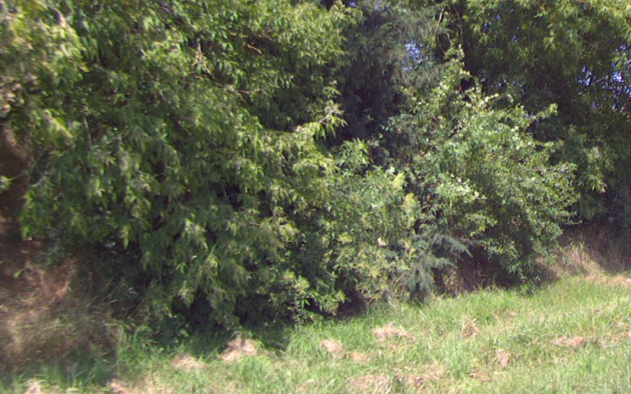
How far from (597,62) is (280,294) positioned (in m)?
8.10

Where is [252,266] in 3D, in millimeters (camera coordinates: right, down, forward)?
(-645, 706, 7520)

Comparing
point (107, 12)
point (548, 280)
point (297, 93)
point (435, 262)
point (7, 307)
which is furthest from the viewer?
point (548, 280)

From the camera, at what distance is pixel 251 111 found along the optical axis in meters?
7.14

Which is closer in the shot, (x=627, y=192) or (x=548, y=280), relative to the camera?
(x=548, y=280)

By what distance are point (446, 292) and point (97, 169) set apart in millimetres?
5614

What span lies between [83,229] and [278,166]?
195 cm

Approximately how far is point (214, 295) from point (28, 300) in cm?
190

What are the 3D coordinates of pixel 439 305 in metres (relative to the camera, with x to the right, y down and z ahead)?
(1.58, 1.32, 8.64)

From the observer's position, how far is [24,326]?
6519 mm

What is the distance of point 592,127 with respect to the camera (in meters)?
12.5

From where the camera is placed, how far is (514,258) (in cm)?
1037

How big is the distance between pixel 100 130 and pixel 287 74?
191 centimetres

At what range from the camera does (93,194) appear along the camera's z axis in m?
6.02

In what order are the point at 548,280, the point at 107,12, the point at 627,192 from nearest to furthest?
the point at 107,12 < the point at 548,280 < the point at 627,192

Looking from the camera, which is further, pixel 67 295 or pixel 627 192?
pixel 627 192

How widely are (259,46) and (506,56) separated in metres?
5.65

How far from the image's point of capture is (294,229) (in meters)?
8.21

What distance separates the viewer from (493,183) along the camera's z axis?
1003cm

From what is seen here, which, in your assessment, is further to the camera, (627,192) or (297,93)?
(627,192)

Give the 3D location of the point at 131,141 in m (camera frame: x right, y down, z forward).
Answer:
(-1.77, -0.53, 7.13)

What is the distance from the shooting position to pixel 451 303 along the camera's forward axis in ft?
29.6

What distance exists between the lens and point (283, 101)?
8.51 meters
